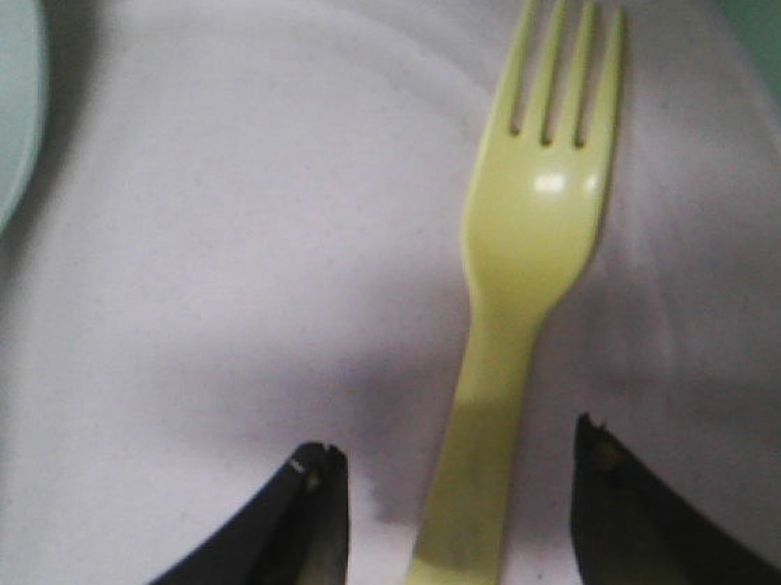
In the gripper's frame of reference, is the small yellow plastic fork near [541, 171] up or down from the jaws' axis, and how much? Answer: 4.8 centimetres up
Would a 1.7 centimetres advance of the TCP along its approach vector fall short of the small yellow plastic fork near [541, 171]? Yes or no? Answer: yes
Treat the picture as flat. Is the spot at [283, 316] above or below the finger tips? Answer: above
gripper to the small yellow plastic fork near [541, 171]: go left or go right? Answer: right
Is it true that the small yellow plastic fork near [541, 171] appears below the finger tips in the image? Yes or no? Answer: no
